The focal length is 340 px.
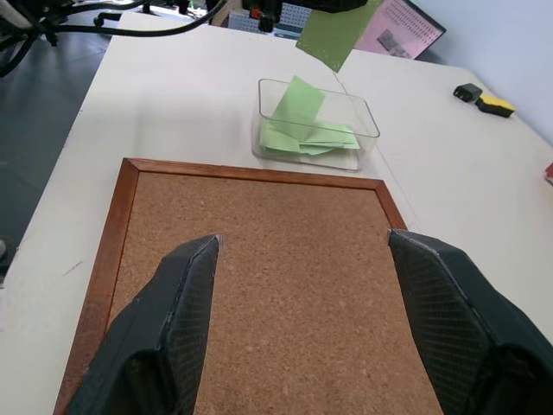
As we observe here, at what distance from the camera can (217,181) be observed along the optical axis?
0.34 meters

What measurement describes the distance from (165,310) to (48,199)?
290 millimetres

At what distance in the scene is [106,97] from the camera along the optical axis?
1.379ft

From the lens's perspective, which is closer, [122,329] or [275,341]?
[122,329]

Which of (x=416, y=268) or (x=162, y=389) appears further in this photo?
(x=416, y=268)

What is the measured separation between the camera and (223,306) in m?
0.25

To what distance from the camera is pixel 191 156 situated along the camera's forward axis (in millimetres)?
377

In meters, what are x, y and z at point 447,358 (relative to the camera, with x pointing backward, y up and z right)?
(-0.070, -0.031, 0.036)

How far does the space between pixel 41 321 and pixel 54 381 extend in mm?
43

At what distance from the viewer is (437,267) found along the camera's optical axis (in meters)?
0.07

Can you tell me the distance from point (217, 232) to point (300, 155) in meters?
0.17

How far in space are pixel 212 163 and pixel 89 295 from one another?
0.19 meters

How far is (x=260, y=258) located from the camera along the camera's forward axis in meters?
0.29

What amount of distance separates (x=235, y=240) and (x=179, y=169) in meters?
0.10

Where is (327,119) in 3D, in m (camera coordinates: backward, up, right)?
(-0.485, 0.126, 0.078)

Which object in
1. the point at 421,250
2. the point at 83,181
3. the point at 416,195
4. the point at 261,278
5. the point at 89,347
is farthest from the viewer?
the point at 416,195

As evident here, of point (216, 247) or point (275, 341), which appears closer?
point (216, 247)

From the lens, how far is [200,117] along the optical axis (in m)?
0.44

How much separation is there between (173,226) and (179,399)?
9.38 inches

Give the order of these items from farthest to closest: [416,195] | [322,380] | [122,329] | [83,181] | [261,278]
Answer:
[416,195]
[83,181]
[261,278]
[322,380]
[122,329]

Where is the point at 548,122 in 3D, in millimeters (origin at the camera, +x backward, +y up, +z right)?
(-681, 175, 558)

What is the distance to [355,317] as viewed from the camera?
0.27 meters

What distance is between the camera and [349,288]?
0.29 meters
